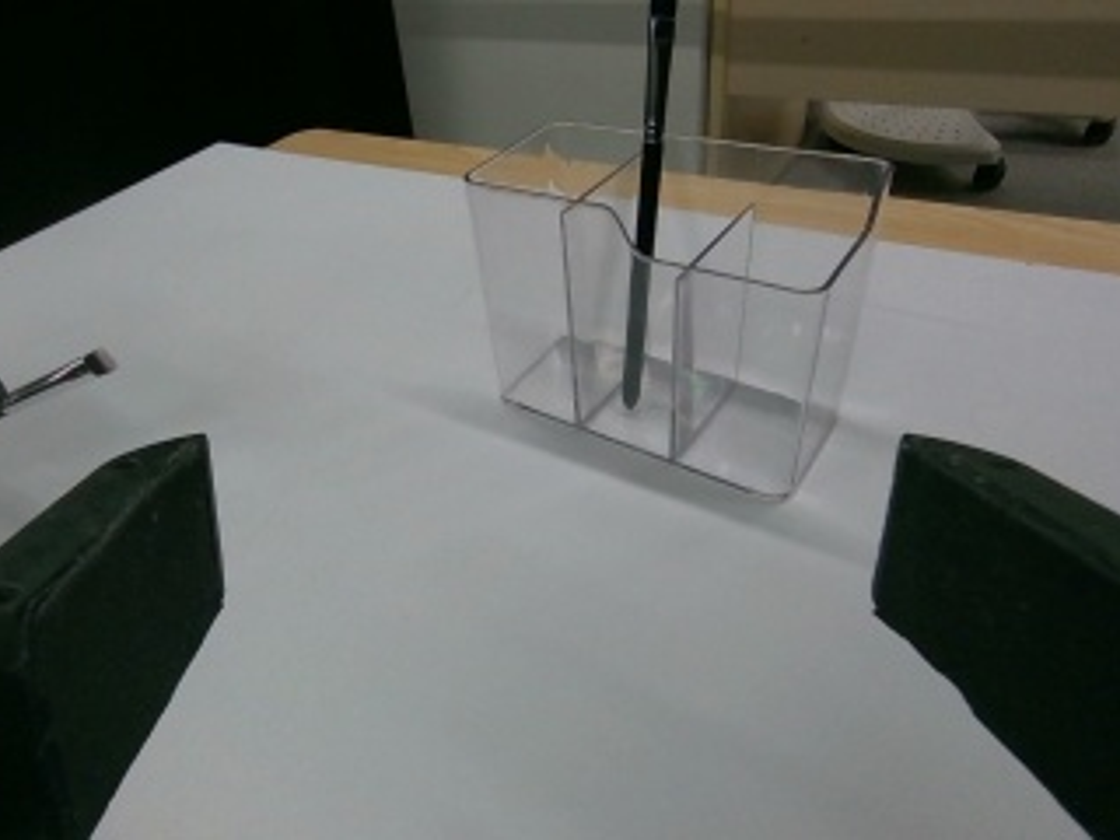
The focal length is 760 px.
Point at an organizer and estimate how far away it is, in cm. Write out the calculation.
Location: (764, 239)
Edge pixels: (619, 443), (686, 139)
Span in the image = sqrt((686 - 619)^2 + (443 - 139)^2) = 311 px
Actual span: about 11.4 cm
Distance = focal length * actual span / span in the image = 760 * 11.4 / 311 = 27.9 cm
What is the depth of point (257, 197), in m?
0.558
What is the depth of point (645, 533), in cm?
26.3
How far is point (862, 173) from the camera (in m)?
0.237
